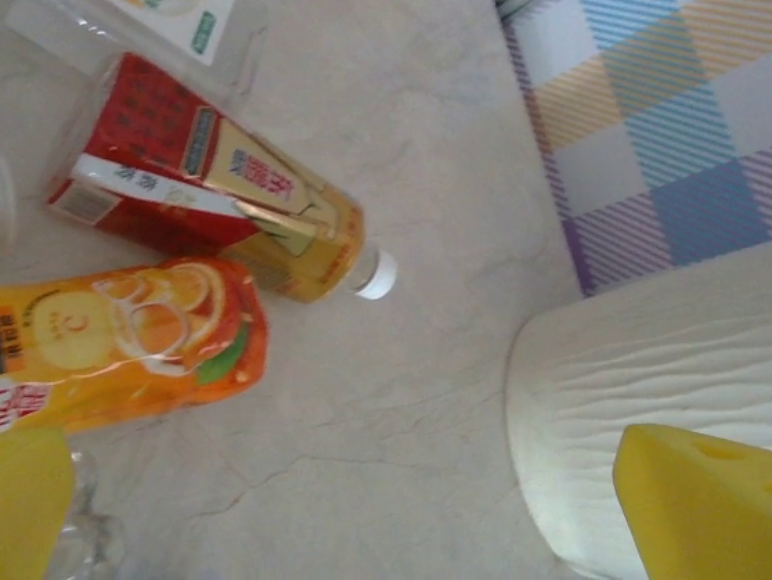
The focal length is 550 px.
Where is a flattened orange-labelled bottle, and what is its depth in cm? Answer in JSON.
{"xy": [112, 346], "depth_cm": 18.3}
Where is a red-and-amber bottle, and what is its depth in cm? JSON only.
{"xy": [215, 193], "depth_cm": 22.6}
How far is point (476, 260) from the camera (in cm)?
46.1
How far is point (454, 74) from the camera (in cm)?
53.7
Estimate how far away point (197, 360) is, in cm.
20.3
